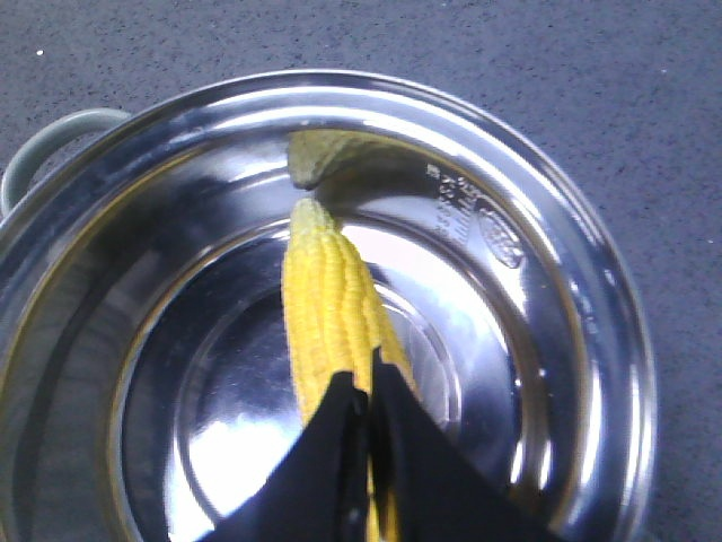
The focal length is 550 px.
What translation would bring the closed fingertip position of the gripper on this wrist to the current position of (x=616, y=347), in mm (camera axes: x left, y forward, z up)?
(-75, 52, 5)

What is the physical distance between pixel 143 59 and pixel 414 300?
0.986 feet

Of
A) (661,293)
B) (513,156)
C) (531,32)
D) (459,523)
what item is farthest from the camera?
(531,32)

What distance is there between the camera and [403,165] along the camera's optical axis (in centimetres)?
23.4

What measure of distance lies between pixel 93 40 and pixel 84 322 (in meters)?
0.299

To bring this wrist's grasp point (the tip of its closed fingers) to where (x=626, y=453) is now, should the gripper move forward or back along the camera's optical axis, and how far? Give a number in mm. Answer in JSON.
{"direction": "forward", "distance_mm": 40}

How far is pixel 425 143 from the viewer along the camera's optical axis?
0.704 feet

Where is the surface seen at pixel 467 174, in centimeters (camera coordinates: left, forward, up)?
(-4.2, 21.2, 3.2)

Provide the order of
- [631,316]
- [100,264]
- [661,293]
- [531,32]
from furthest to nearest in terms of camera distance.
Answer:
[531,32], [661,293], [100,264], [631,316]

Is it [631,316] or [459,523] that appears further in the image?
[631,316]

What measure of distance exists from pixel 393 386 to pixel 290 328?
14.0 cm

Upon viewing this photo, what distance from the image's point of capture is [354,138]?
228 mm

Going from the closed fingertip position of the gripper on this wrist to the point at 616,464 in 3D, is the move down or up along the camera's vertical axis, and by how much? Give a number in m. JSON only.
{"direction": "down", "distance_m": 0.026}

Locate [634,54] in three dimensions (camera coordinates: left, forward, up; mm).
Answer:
(-193, 390, 141)

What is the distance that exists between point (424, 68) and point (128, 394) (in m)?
0.289

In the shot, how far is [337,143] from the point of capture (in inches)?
9.19

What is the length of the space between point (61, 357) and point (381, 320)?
0.133m

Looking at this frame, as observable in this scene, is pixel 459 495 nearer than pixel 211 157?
Yes

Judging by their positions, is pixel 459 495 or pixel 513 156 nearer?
pixel 459 495

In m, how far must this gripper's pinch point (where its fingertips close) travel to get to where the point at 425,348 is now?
0.153

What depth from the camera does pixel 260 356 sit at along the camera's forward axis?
286 mm

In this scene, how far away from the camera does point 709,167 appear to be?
34.6cm

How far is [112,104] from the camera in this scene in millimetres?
410

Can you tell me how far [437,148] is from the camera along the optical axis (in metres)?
0.214

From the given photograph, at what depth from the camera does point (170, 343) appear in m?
0.274

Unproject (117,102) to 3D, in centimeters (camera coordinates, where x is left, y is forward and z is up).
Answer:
(17.5, 41.0, 11.4)

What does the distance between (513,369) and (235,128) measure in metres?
0.153
